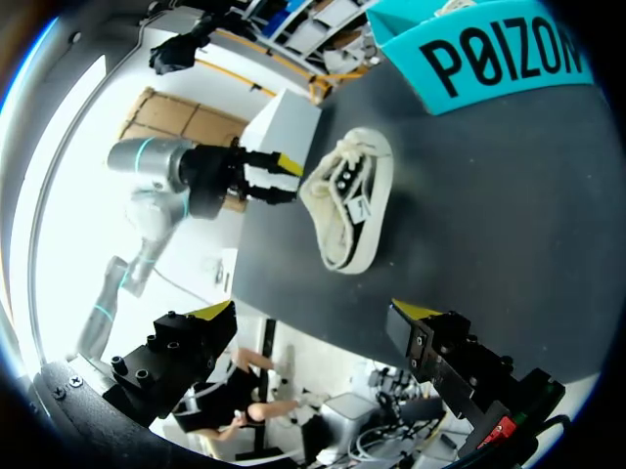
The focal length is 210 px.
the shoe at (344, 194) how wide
Maybe 0.139 m.
